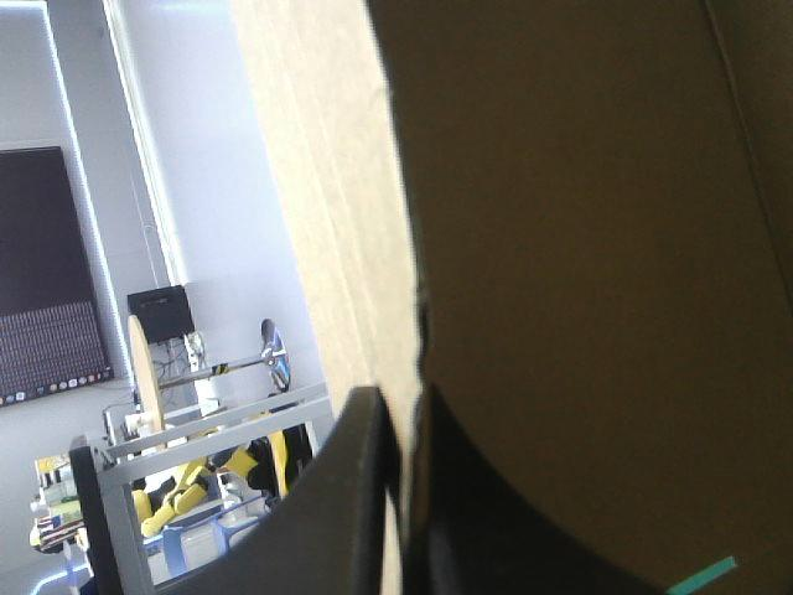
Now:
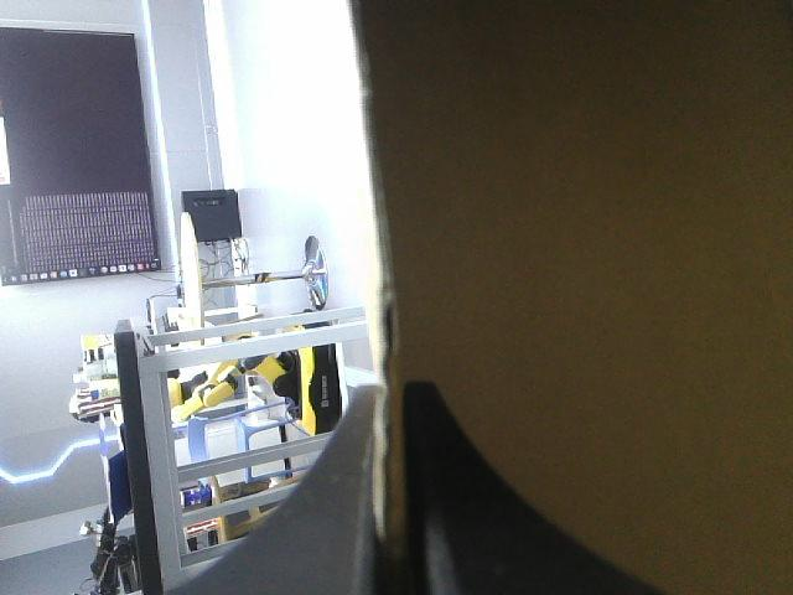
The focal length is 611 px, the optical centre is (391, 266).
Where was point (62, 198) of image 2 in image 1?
[5, 320]
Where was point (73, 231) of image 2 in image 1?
[19, 352]
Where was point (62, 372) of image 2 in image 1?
[17, 504]
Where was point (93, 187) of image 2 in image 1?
[36, 304]
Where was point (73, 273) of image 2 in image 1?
[21, 396]
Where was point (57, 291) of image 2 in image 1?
[5, 418]
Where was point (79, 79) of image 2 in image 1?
[9, 198]
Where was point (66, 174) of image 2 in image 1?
[3, 295]
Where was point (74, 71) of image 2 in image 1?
[3, 190]
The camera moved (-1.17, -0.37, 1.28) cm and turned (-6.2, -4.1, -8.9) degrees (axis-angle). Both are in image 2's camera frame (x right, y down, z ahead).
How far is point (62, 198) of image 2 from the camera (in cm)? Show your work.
Match in image 1: (5, 320)
Lens distortion: small
With the camera's turn undone = (5, 320) rotated by (6.2, 4.1, 8.9) degrees = (65, 198)
Shift in x = 65 - 62 = 3 px, too small to triangulate
Depth ~ 430.7 cm
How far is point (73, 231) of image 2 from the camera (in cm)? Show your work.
Match in image 1: (19, 352)
Lens distortion: small
With the camera's turn undone = (19, 352) rotated by (6.2, 4.1, 8.9) degrees = (74, 231)
Shift in x = 74 - 73 = 1 px, too small to triangulate
Depth ~ 432.6 cm
